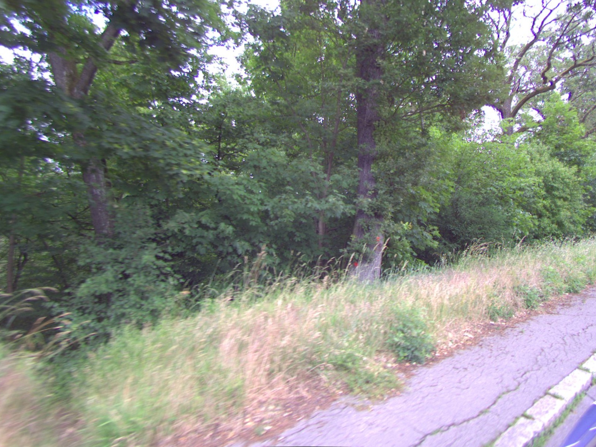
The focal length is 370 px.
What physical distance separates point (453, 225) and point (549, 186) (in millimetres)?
6360

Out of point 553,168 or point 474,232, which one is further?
point 553,168

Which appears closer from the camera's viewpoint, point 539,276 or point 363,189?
point 539,276

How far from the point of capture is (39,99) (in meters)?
3.94

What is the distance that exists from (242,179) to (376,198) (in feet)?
10.1

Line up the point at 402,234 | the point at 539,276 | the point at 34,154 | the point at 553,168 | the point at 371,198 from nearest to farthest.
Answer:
1. the point at 34,154
2. the point at 539,276
3. the point at 371,198
4. the point at 402,234
5. the point at 553,168

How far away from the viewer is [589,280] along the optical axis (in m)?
8.40

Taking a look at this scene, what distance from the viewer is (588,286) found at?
8.04m

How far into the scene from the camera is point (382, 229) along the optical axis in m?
8.94

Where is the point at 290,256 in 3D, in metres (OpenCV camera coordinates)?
(-0.18, 0.79, 9.17)

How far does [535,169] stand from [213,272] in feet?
43.0

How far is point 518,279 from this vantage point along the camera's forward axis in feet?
20.1

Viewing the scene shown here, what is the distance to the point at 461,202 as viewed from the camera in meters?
13.4

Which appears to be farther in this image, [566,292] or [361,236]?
[361,236]

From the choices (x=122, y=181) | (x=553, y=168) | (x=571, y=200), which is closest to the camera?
(x=122, y=181)

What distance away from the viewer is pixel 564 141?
16804 millimetres

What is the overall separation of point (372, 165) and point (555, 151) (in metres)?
13.3

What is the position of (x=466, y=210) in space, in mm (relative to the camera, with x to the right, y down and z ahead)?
(5532, -420, 11983)

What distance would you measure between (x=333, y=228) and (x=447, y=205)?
481 cm

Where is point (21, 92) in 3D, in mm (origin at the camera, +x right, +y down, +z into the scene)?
(-2721, -1243, 3717)

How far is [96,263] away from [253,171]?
14.5ft

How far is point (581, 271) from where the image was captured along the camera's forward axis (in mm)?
7868

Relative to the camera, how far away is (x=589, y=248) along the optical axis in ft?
34.1
